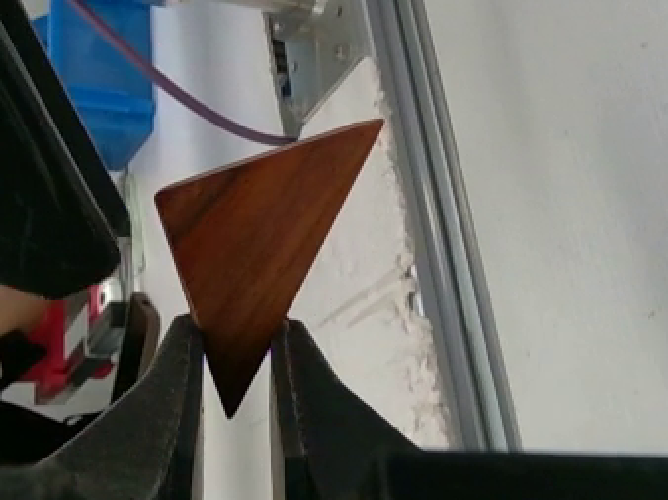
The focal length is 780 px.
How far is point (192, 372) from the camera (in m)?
0.111
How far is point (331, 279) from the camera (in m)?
0.456
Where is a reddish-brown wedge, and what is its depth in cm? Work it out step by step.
Position in the image: (248, 224)
Endpoints: (158, 193), (308, 270)
Span in pixels = √((308 - 158)² + (270 - 193)²) = 169 px
Actual span ≈ 3.0 cm
Distance from the camera = focal length × actual span / span in pixels = 780 × 3.0 / 169 = 13.8 cm
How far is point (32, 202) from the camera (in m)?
0.122
